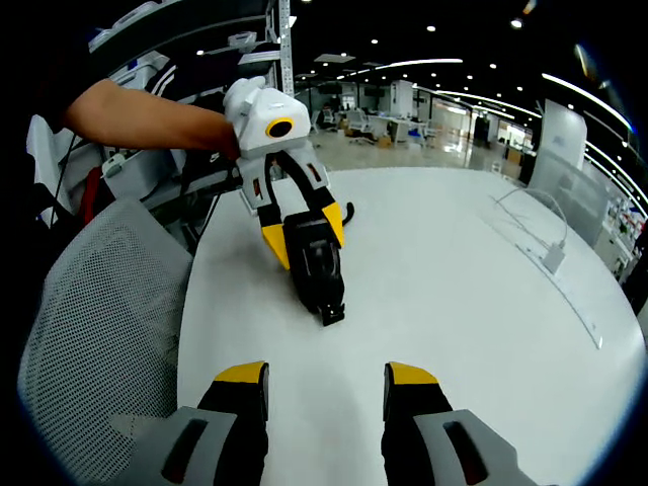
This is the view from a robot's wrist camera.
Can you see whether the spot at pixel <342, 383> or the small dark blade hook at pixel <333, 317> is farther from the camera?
the small dark blade hook at pixel <333, 317>
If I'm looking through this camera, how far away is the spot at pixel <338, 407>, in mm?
144 mm
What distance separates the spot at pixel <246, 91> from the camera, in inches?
6.0 in
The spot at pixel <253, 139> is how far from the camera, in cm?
17.0 cm
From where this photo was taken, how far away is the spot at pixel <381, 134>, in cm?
394.8 cm
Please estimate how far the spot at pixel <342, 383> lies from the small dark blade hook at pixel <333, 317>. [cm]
6.5 cm
